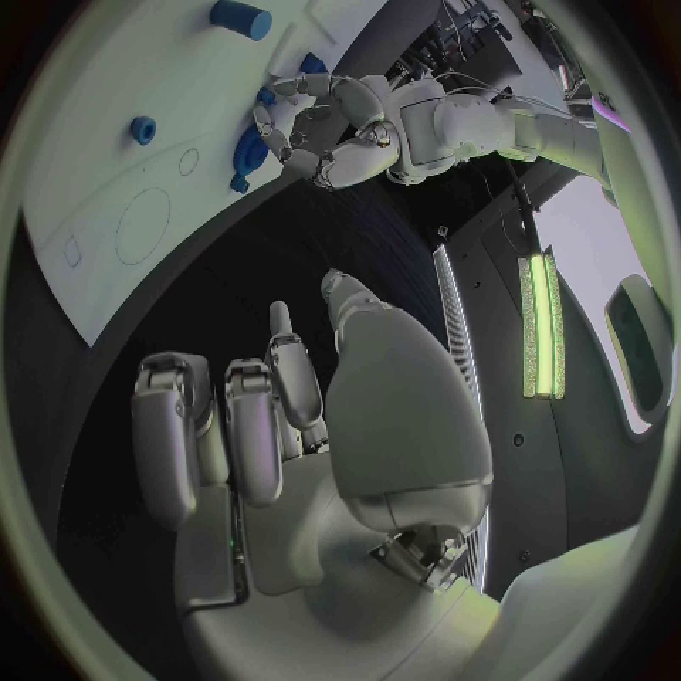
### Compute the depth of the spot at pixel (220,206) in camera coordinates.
20.5 centimeters

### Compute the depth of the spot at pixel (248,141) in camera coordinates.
16.1 centimeters

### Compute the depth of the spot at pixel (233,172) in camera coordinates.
18.6 centimeters

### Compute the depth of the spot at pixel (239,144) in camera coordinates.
16.0 centimeters

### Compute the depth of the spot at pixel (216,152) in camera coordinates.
14.1 centimeters

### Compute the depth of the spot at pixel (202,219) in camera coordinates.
18.5 centimeters

